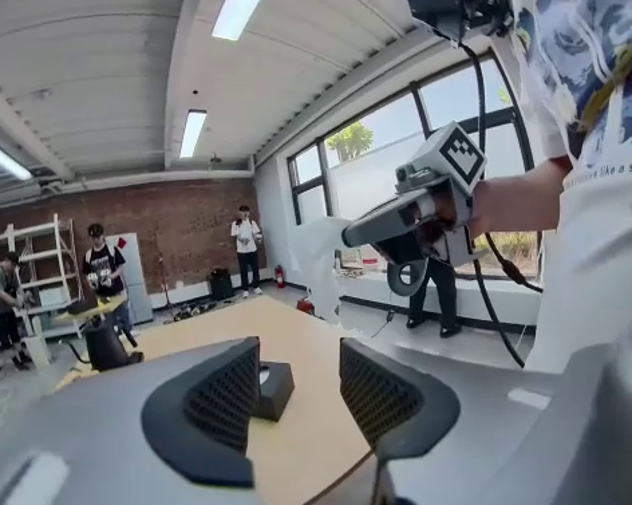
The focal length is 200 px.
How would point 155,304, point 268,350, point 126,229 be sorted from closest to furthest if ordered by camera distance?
point 268,350 < point 126,229 < point 155,304

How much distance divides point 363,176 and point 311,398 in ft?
8.927

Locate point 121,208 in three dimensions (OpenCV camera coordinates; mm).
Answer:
(-3504, -767, 2659)

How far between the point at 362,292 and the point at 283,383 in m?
2.402

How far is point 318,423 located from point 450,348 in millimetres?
1741

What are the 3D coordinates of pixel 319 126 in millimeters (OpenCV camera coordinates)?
(73, -1830, 2636)

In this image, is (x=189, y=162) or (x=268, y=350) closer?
(x=268, y=350)

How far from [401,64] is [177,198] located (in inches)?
162.93

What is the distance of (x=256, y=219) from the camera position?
4.446 metres

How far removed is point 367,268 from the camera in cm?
285.8

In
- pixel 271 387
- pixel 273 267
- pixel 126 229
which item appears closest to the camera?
pixel 271 387

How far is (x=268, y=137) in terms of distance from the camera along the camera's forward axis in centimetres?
328.7

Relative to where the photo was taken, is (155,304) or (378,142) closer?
(378,142)

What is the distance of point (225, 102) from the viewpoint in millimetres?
2015

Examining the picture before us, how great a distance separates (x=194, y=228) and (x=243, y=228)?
1.062m

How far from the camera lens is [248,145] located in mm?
3435

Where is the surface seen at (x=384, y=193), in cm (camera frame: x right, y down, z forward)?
(89.2, -74.8, 248.0)

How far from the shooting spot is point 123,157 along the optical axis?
232.0 cm

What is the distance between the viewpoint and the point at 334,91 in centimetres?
211.1

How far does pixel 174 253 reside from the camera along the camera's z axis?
11.052 ft

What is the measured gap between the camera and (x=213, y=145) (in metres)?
3.086

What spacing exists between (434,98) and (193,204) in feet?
13.956

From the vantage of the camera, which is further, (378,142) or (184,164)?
(184,164)
